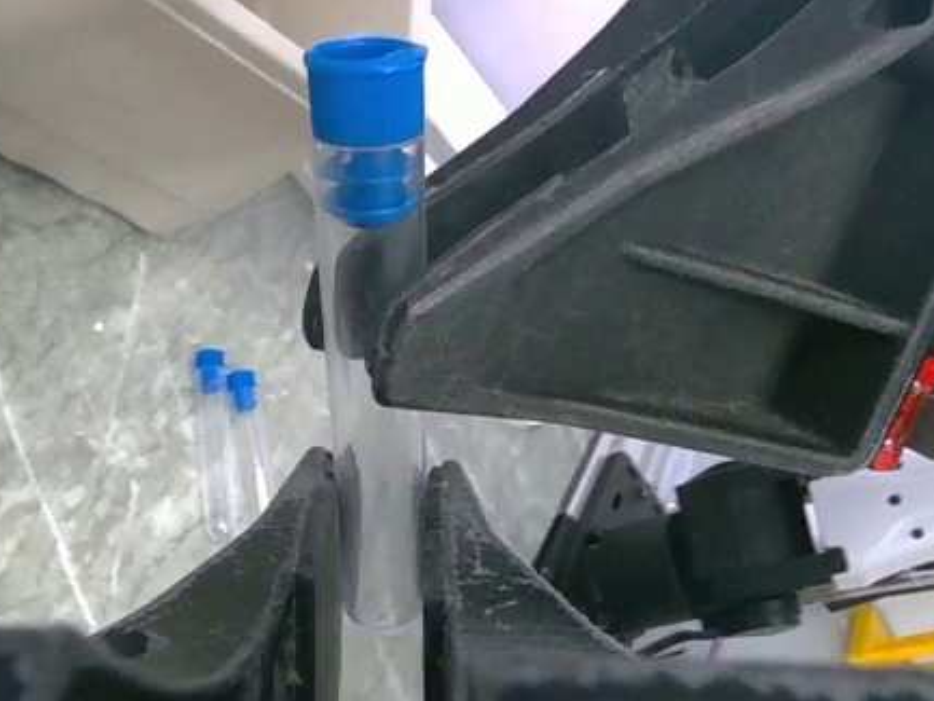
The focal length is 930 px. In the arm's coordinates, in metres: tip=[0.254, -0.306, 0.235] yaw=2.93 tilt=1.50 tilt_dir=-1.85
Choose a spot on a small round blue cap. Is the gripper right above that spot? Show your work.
Small round blue cap: pixel (367, 70)
Where the gripper would land: (393, 475)
Error right in the image ≈ -0.048 m
Error up in the image ≈ 0.015 m
Image right, in the arm's axes = (cos(yaw), sin(yaw)) = (cos(2.93), sin(2.93)) = (-0.978, 0.210)
Image up, in the arm's axes = (-sin(yaw), cos(yaw)) = (-0.210, -0.978)
Move = error right × image right + error up × image up = -0.048 × (-0.978, 0.210) + 0.015 × (-0.210, -0.978) = (0.044, -0.025) m
Target = tip + move = (0.254, -0.306) + (0.044, -0.025) = (0.298, -0.331) m
Length of the move = √(0.044² + (-0.025)²) = 0.051 m
Lined up (within 0.02 m)? 0.051 ≥ 0.02, so no
